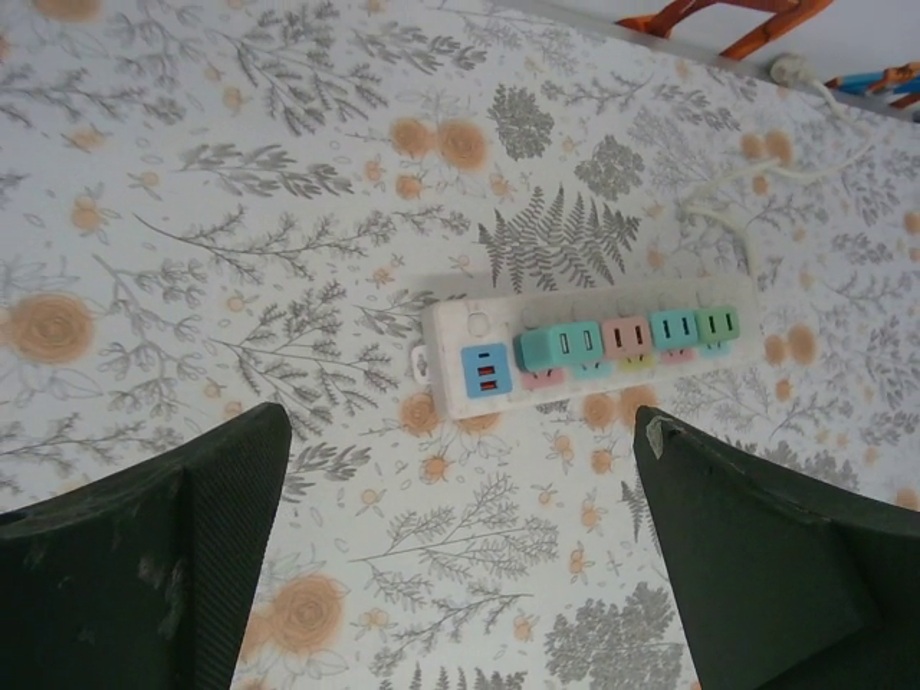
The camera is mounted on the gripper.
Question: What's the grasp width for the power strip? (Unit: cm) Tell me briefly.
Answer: The real width of the power strip is roughly 7.5 cm.

